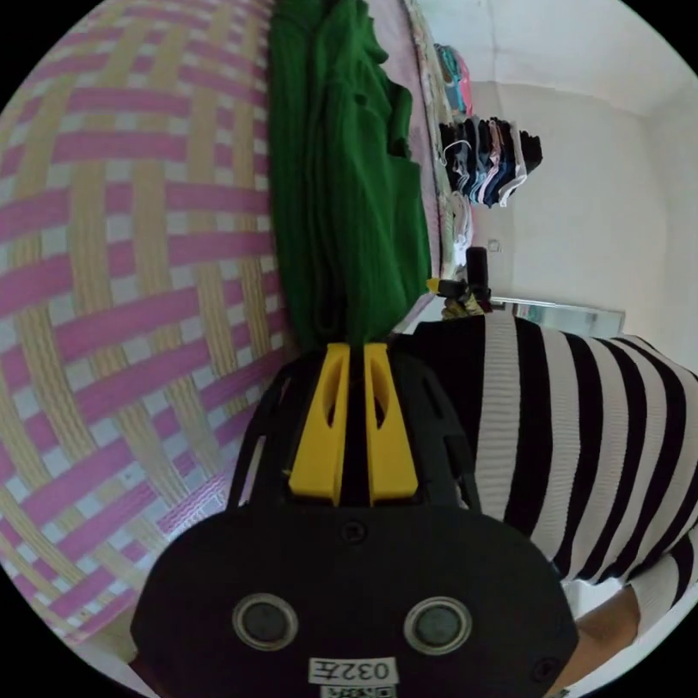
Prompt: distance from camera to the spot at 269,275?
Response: approximately 123 millimetres

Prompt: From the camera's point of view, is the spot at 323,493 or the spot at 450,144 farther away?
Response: the spot at 450,144

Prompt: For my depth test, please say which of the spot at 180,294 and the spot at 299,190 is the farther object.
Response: the spot at 299,190

